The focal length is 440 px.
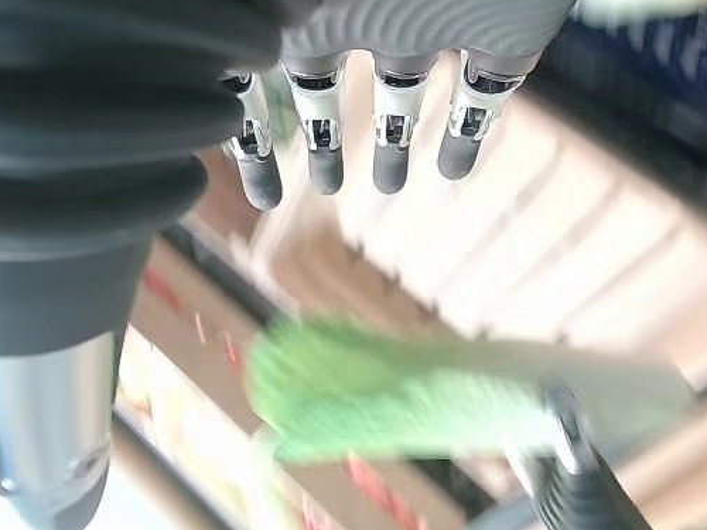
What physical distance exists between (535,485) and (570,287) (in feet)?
1.251

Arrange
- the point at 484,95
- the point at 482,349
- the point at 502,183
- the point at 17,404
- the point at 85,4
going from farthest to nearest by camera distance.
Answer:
the point at 502,183 > the point at 482,349 > the point at 484,95 > the point at 17,404 > the point at 85,4

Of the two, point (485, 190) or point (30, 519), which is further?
point (485, 190)

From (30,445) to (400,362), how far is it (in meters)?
0.079

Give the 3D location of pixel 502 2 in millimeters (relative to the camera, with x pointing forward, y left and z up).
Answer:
(77, -24, 43)

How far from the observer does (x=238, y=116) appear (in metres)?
0.066

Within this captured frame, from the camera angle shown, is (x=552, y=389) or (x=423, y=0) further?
(x=552, y=389)

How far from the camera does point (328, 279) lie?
2.219ft

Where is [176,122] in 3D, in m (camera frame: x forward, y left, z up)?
(0.055, 0.021, 0.017)

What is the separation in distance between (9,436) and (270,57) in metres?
0.066

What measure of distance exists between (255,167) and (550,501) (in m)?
0.233

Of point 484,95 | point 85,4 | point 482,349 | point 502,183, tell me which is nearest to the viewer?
point 85,4

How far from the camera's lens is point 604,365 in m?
0.249

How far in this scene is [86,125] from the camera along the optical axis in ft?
0.155

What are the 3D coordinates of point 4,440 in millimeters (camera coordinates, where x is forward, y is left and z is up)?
(65, 51, -26)

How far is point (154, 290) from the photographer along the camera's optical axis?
634 mm

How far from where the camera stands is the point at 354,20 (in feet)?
0.248

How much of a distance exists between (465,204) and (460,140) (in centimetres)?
45.2

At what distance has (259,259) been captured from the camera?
65.2 centimetres

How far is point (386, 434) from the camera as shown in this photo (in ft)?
0.395

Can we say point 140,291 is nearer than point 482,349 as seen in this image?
No

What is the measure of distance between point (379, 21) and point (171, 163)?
0.137 ft

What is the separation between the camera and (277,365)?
10.6 cm
